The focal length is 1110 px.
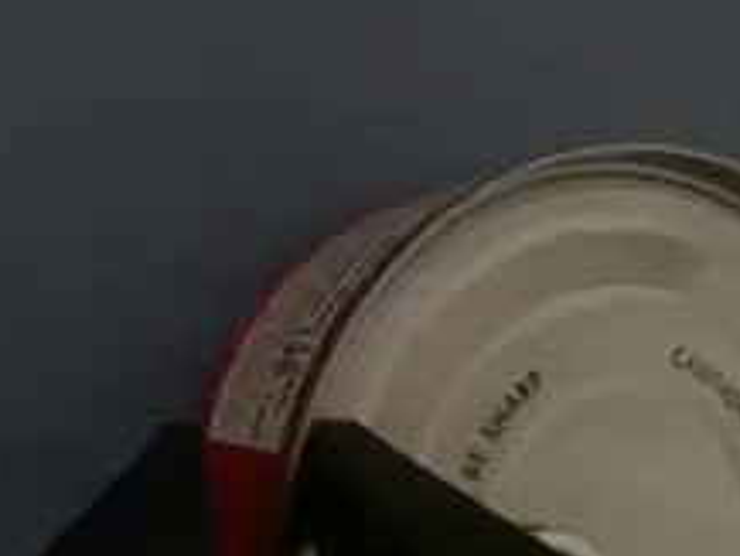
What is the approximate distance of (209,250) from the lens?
128mm

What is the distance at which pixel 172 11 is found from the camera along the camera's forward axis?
127 mm

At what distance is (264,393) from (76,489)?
2.8cm

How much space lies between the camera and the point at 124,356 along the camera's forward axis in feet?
0.403

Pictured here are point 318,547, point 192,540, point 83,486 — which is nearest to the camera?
point 192,540

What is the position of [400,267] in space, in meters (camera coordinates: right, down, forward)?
(0.002, -0.001, 0.107)

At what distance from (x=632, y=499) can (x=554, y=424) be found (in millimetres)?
13

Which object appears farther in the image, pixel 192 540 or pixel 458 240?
pixel 458 240

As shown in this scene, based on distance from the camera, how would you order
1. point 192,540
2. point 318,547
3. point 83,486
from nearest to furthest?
point 192,540
point 318,547
point 83,486

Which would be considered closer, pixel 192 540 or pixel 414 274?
pixel 192 540

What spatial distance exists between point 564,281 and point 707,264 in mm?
18

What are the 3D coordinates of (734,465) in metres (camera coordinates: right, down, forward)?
(0.038, 0.020, 0.127)

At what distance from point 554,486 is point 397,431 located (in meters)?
0.019

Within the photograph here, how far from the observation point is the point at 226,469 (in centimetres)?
10.8

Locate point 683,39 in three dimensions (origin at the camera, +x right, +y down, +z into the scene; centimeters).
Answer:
(4.1, -3.2, 16.1)

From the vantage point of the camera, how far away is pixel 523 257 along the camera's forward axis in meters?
0.113

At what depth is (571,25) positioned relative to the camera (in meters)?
0.152

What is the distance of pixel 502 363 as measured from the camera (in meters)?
0.112

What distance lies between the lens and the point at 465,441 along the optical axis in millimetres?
110

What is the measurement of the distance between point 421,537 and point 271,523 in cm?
2.3

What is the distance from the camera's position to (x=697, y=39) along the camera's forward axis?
0.530 feet

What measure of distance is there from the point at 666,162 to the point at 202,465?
5.9 centimetres
